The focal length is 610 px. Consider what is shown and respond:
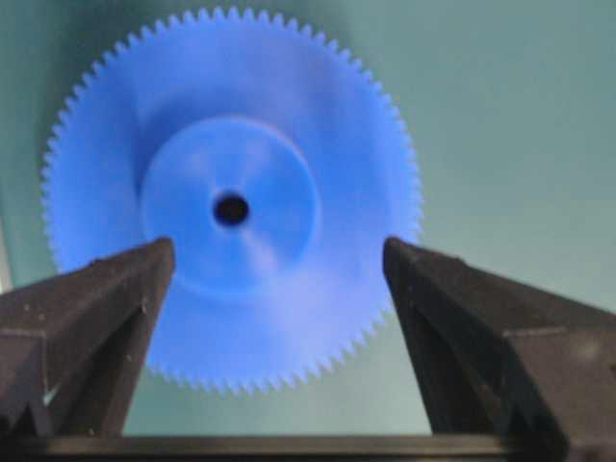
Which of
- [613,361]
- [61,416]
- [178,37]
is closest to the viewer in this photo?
[613,361]

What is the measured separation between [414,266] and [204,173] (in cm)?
10.5

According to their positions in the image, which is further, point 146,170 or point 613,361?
point 146,170

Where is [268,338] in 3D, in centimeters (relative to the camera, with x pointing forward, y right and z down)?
(23.1, -1.1, 4.2)

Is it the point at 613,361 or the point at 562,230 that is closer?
the point at 613,361

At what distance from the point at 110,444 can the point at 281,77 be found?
159 mm

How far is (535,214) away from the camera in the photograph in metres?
0.233

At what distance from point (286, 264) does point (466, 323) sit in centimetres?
12.2

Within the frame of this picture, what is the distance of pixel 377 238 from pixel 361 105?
0.161 feet

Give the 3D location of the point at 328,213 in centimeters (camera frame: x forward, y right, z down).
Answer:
(22.6, 1.2, -0.5)

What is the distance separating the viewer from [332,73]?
0.718ft

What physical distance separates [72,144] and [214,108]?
0.166 ft

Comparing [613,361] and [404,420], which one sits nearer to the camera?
[613,361]

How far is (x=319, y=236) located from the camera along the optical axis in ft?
0.741

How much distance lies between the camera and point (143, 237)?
0.218m

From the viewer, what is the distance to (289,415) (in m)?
0.237

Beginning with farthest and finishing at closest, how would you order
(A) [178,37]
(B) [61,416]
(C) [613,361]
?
1. (A) [178,37]
2. (B) [61,416]
3. (C) [613,361]

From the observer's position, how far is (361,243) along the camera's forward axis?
0.229 meters

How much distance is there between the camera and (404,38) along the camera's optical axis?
22.4cm

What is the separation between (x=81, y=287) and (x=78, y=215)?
0.103 metres

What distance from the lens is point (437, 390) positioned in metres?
0.129

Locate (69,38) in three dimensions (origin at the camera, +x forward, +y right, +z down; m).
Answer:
(0.221, -0.082, -0.068)

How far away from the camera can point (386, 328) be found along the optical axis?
0.234 metres
